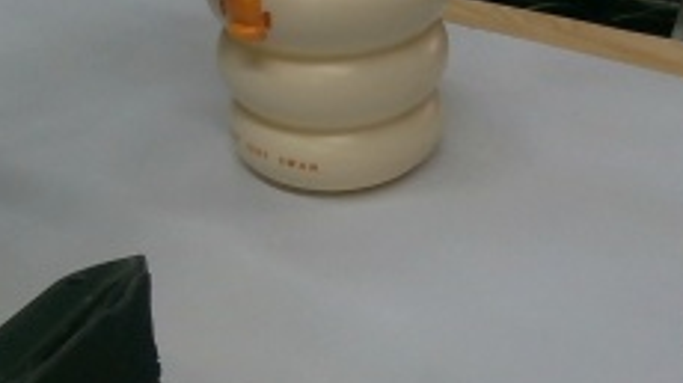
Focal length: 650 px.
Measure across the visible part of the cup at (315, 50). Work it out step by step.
True size ≈ 9.5 cm
Edges: (218, 50), (446, 50)
Apparent size = 446 - 218 = 228 px
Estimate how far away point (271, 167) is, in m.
0.282
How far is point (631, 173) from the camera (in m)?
0.296
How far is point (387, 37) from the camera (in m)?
0.244
